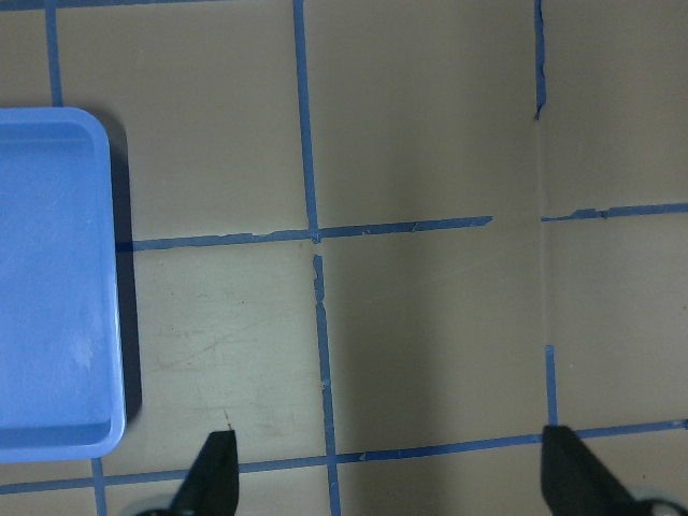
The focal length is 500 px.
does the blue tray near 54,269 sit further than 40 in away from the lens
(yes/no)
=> no
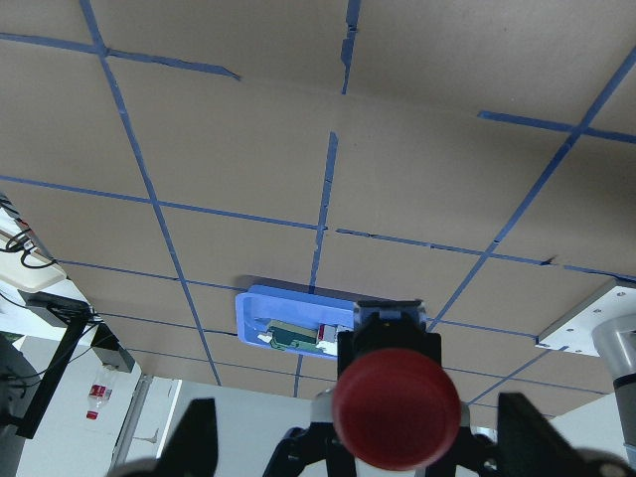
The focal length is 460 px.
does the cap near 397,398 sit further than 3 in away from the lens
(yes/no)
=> yes
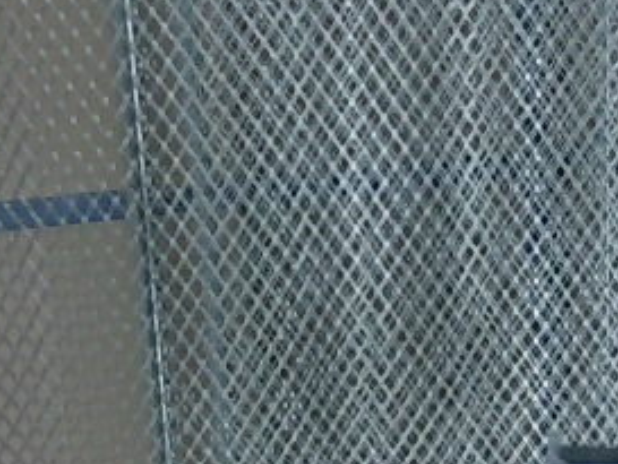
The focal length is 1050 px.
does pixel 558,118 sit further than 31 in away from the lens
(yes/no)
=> no
